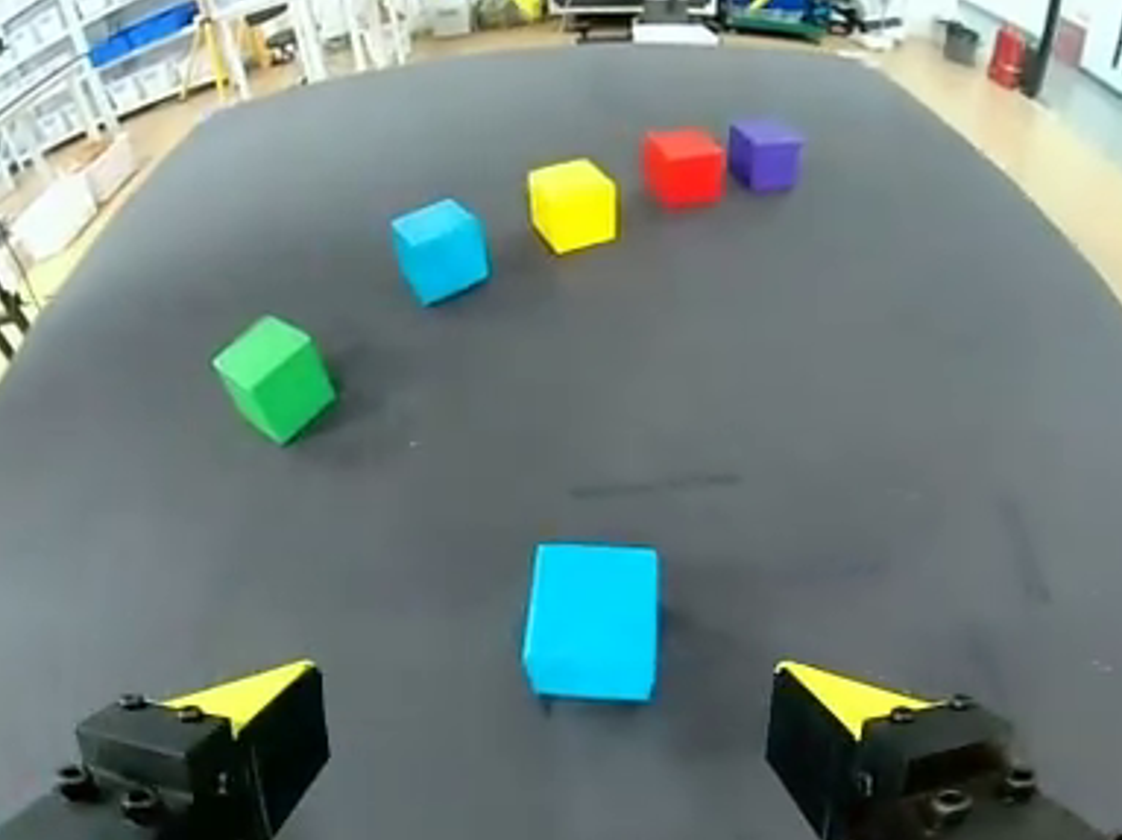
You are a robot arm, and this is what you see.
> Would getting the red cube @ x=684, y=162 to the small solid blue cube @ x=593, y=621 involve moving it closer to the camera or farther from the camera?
closer
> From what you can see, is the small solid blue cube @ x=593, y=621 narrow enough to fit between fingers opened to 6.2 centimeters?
Yep.
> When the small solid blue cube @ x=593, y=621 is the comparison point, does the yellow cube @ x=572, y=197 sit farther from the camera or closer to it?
farther
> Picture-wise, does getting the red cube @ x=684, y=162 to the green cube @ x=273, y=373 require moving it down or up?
down
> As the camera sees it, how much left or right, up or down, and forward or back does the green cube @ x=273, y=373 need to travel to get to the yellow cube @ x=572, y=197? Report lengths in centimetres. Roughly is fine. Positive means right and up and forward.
+10, +8, +6
